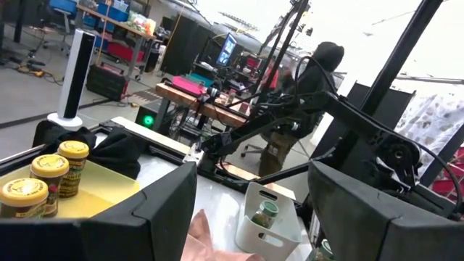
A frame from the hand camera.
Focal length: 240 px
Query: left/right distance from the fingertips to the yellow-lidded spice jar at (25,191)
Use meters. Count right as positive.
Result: -0.295
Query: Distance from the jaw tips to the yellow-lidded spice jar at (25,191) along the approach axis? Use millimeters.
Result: 172
